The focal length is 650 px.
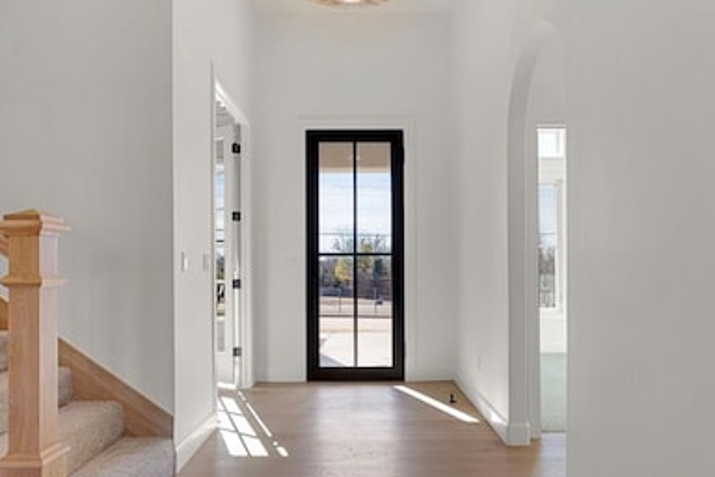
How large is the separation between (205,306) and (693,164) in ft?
9.67

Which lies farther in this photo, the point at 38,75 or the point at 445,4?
the point at 445,4

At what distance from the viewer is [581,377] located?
2.52 m

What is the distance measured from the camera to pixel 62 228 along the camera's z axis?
81.3 inches

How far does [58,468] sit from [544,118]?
3909 mm

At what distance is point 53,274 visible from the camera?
2.02 m

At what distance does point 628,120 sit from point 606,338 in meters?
0.75

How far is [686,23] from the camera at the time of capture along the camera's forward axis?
1767mm

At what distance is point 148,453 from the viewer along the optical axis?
3.02 metres

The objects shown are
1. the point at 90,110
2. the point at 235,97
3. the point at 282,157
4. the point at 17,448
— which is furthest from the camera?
the point at 282,157

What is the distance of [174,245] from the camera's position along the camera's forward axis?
3.34m

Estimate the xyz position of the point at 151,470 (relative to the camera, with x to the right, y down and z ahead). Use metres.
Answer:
(-0.95, 1.07, 2.94)

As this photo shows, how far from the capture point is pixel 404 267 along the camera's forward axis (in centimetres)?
592

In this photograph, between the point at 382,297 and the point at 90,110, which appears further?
the point at 382,297

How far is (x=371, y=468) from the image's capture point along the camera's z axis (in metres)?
3.33

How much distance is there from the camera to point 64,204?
11.0 feet

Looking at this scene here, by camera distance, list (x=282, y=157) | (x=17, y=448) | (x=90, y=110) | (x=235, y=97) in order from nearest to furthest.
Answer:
(x=17, y=448) → (x=90, y=110) → (x=235, y=97) → (x=282, y=157)

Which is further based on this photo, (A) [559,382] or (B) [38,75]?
(A) [559,382]

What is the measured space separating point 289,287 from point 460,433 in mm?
2414

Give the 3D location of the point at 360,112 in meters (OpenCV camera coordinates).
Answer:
(0.03, -1.14, 6.00)

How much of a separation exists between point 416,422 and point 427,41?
11.4 feet

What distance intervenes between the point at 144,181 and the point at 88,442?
1.30 metres

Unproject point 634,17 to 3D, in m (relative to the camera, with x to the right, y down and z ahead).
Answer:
(0.87, -0.69, 2.09)
